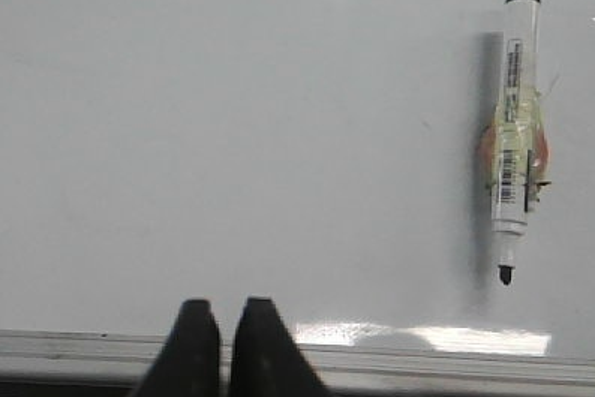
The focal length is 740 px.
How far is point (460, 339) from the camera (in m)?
0.32
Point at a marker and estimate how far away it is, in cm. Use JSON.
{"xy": [519, 158], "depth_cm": 31.7}
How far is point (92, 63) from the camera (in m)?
0.36
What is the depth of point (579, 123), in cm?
34.7
